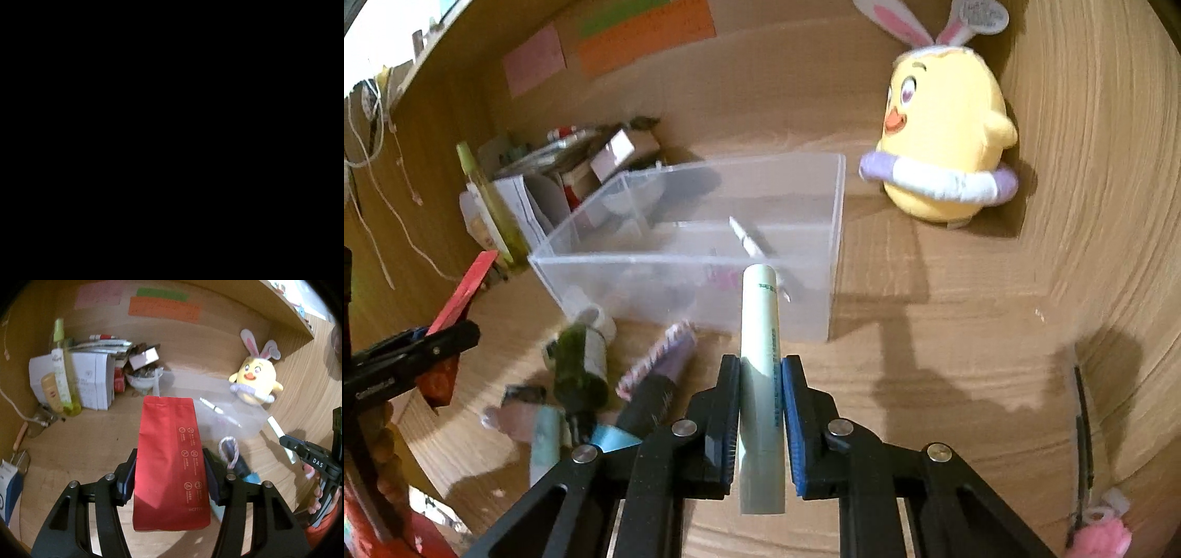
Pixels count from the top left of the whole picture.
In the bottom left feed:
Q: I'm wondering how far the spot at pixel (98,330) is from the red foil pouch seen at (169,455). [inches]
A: Somewhere around 15.7 in.
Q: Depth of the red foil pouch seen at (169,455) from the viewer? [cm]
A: Roughly 9.8 cm from the viewpoint.
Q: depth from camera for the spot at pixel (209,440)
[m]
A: Estimated at 0.261 m.
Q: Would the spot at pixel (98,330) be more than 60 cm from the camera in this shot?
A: No
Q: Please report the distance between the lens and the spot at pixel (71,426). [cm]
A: It's 22.4 cm away.
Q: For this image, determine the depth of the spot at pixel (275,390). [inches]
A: Roughly 12.9 in from the viewpoint.
